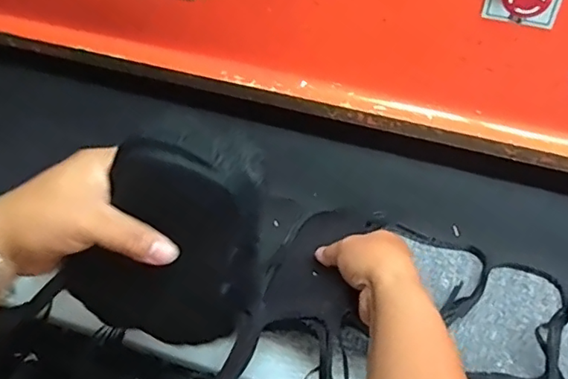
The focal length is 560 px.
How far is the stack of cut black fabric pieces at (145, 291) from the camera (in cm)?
38.4
